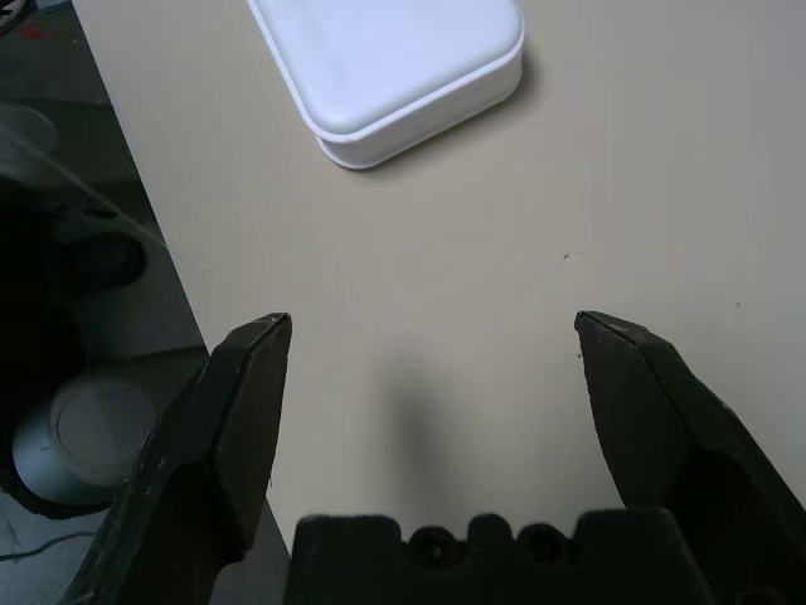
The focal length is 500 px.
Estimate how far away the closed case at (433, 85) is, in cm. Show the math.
True size: about 9.0 cm
Edge pixels: (287, 85), (516, 85)
Size in the image = 516 - 287 = 229 px
Depth = focal length * true size / size in the image = 500 * 9.0 / 229 = 19.7 cm
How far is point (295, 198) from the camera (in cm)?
19.6
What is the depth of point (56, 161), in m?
0.379
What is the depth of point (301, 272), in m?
0.189
